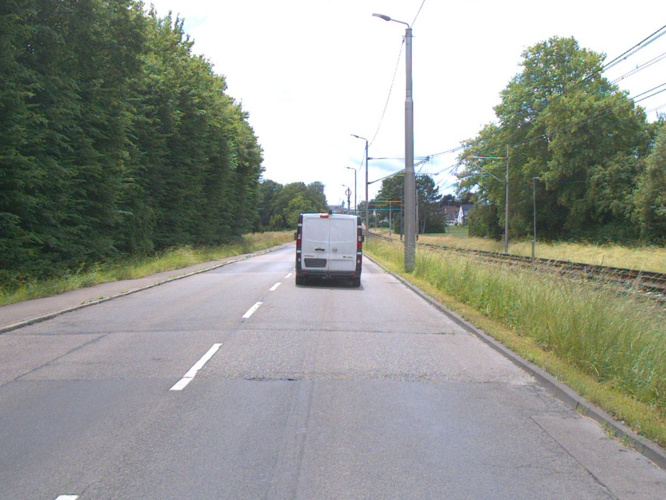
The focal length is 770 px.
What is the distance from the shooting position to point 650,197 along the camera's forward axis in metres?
50.4

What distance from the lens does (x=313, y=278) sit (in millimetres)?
20945

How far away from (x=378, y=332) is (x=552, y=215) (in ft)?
199

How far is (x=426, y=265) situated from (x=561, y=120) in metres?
42.2

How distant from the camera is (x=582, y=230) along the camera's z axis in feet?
208

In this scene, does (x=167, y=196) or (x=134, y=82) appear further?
(x=167, y=196)

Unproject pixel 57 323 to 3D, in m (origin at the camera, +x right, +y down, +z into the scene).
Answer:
(-4.85, 1.22, 13.74)

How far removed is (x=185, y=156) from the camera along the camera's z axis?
4492cm

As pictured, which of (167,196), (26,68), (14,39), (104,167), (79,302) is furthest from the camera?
(167,196)

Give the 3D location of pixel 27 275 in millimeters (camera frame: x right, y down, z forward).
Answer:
(-8749, 692, 22351)

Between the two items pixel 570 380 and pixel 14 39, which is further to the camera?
pixel 14 39

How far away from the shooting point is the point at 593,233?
61.0 m

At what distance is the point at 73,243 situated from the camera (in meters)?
27.4

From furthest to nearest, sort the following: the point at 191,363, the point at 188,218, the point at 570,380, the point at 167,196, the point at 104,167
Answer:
the point at 188,218
the point at 167,196
the point at 104,167
the point at 191,363
the point at 570,380

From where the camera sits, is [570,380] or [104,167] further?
[104,167]

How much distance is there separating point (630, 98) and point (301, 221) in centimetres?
4610

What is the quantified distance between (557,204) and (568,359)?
208 feet

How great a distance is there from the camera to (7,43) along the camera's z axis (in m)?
20.3

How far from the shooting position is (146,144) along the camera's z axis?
38.5 m

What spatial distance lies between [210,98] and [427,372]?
146ft

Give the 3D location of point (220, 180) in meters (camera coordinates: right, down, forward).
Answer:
(-8.30, -4.89, 57.36)

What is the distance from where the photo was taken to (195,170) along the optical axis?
157 feet

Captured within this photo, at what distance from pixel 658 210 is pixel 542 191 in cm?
2175
